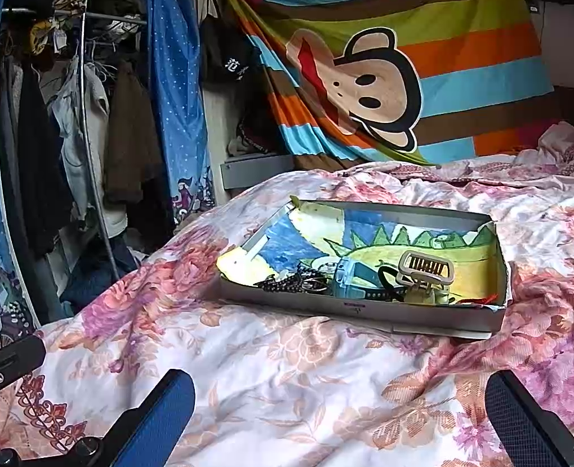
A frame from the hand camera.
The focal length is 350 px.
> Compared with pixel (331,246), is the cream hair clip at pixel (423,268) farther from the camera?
No
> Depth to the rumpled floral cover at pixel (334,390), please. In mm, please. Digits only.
279
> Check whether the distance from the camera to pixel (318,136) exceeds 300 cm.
No
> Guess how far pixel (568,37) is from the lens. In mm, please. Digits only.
1213
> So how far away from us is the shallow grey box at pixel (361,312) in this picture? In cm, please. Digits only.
36.6
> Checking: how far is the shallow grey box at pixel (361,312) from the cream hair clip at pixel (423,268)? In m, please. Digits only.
0.083
